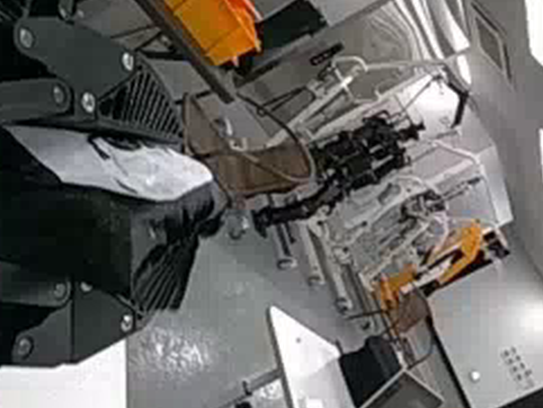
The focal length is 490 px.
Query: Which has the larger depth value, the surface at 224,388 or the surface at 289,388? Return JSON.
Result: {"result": "surface at 224,388"}
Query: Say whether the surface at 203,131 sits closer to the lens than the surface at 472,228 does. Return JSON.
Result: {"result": true}
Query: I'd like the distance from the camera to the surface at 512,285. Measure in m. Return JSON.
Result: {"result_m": 7.79}
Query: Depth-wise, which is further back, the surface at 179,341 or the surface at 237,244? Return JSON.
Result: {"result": "surface at 237,244"}
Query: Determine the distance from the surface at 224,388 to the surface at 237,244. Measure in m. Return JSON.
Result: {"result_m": 1.09}
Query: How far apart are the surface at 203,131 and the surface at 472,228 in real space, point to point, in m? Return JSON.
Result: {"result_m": 4.71}
